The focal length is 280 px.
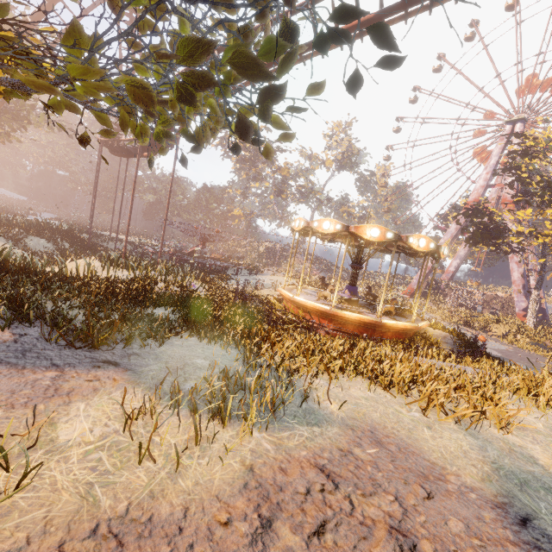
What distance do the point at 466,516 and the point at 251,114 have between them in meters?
4.40

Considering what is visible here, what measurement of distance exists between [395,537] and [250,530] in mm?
1224

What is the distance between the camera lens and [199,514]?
2.16m

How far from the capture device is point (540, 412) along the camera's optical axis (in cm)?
556

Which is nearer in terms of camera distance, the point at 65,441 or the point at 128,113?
the point at 128,113

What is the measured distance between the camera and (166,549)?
1.88 m

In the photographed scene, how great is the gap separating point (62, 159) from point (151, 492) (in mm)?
102294

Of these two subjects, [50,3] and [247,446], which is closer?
[247,446]

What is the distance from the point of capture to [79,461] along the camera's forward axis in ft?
7.88

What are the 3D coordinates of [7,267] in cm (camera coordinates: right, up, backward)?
(-723, 22, -743)

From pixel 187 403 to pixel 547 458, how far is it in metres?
5.09

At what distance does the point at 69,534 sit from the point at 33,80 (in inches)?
114

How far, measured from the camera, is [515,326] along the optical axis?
2558 centimetres

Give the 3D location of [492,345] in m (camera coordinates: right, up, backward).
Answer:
(16.23, -5.22, -20.73)

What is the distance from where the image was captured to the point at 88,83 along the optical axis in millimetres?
1678

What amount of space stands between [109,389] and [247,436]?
1859mm

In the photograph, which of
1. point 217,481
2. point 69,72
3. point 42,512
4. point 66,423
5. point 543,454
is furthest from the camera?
point 543,454

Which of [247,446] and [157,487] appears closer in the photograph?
[157,487]

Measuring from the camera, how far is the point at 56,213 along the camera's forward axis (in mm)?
77000

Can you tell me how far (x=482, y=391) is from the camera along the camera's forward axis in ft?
18.5

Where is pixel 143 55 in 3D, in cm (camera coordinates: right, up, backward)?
(-148, 246, -308)

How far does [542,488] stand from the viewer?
3264mm

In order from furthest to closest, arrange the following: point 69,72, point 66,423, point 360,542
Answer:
1. point 66,423
2. point 360,542
3. point 69,72
